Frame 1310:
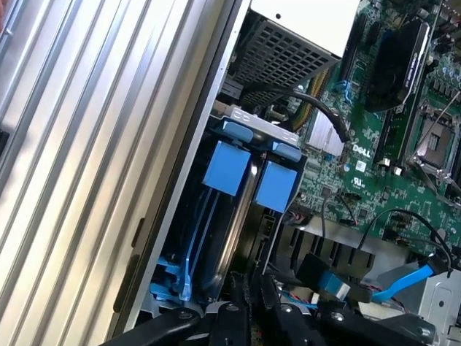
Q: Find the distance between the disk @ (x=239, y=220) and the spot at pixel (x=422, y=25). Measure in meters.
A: 0.284 meters
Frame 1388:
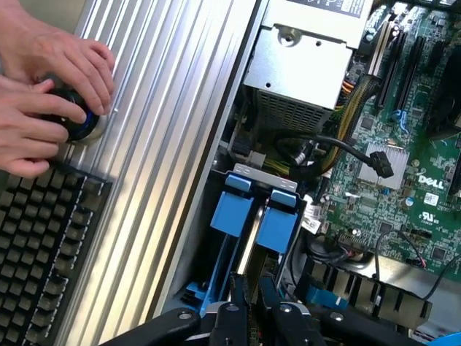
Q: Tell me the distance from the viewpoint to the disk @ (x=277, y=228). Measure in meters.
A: 0.192 meters
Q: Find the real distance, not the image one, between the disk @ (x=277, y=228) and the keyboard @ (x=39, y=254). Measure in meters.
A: 0.303 meters
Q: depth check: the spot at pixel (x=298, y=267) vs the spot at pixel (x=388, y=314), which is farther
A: The spot at pixel (x=298, y=267)
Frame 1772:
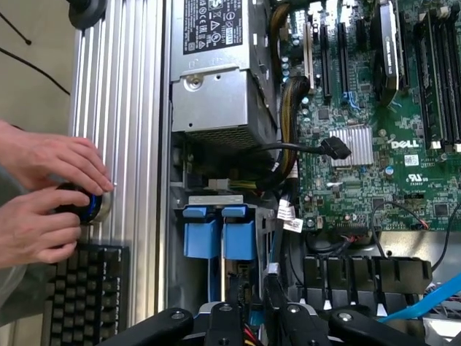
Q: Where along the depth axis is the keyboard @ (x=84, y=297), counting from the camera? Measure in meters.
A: 0.390 meters
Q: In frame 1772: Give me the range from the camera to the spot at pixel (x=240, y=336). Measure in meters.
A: 0.089 meters
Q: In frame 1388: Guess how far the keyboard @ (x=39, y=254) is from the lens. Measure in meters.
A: 0.337 meters
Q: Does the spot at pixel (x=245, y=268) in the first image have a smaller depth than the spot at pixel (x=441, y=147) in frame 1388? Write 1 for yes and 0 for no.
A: 1
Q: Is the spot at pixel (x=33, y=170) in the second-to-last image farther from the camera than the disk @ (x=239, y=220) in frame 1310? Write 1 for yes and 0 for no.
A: 1
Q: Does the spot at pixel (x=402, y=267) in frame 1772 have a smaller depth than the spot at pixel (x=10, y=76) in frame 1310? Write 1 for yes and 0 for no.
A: 1
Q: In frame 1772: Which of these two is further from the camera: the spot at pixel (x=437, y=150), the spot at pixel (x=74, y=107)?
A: The spot at pixel (x=74, y=107)
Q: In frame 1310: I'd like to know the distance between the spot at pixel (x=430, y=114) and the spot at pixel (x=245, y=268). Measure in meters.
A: 0.356 meters
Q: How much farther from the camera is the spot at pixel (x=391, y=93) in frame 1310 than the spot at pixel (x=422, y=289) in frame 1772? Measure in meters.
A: 0.067 meters
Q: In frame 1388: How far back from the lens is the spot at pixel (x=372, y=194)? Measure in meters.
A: 0.318 meters
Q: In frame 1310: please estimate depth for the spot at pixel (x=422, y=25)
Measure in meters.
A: 0.289 meters
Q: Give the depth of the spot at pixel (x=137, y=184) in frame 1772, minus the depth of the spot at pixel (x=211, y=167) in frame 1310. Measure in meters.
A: 0.275 meters
